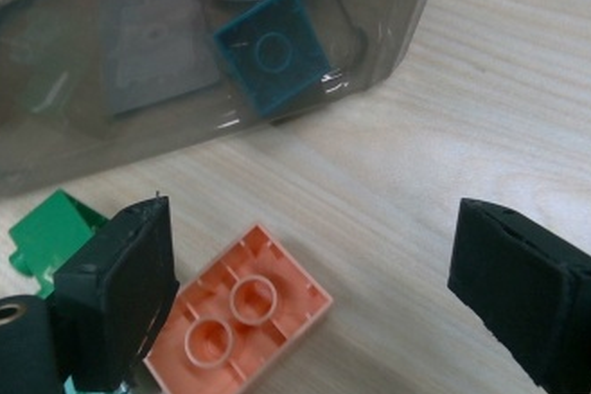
I'm about to grab the blue block at 268,45. How wide is it in centimeters? Just the number.
Answer: 3.1
What's the z-distance of the blue block at 268,45 from the camera in centimeters? Just the number.
Answer: 13.4
